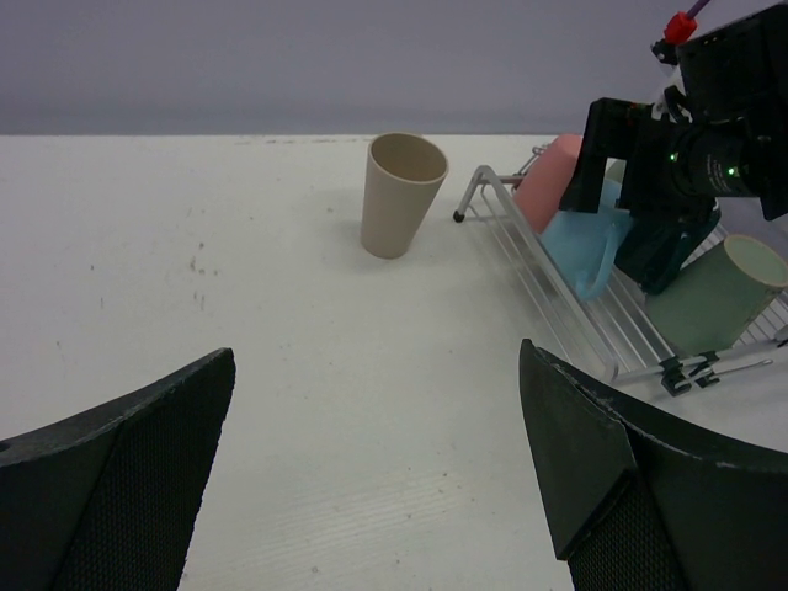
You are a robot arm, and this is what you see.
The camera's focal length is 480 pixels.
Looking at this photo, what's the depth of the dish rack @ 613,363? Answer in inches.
17.2 inches
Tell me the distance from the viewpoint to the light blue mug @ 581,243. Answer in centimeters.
51.5 centimeters
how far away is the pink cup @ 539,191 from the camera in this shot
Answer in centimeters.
57.1 centimeters
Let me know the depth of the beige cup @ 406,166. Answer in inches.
21.7 inches
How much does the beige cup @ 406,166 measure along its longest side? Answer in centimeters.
14.0 centimeters
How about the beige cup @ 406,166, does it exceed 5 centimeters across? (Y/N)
Y
